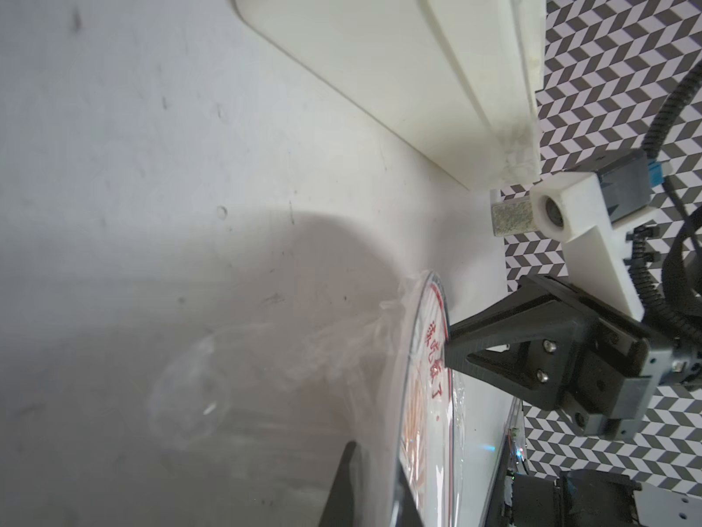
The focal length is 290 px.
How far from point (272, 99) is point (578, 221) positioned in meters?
0.159

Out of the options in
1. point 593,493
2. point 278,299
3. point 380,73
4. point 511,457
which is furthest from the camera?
point 511,457

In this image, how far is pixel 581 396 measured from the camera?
17.6 centimetres

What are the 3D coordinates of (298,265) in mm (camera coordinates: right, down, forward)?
(-20, 1, 109)

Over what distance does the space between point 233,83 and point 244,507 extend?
120mm

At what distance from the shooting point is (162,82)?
2.87 inches

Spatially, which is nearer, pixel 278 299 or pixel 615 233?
pixel 278 299

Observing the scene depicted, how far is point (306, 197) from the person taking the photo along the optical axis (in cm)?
11.6

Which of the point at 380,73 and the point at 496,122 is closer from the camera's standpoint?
the point at 380,73

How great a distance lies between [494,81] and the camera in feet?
0.449

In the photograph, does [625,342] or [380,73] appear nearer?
[380,73]

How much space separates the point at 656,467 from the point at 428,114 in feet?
2.919

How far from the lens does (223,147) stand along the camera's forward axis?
0.086 meters

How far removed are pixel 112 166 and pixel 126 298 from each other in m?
0.027

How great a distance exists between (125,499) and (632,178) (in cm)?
22.9

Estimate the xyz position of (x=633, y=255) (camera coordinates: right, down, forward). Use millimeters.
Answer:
(158, -4, 171)

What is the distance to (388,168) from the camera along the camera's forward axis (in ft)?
0.591

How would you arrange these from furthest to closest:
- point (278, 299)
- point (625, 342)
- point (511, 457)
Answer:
point (511, 457) > point (625, 342) > point (278, 299)

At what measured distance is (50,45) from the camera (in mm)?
56

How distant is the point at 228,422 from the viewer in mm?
82

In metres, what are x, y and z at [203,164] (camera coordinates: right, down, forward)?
(-0.041, -0.026, 0.080)

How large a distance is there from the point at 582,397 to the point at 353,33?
0.690 feet

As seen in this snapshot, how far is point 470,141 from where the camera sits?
0.664 feet
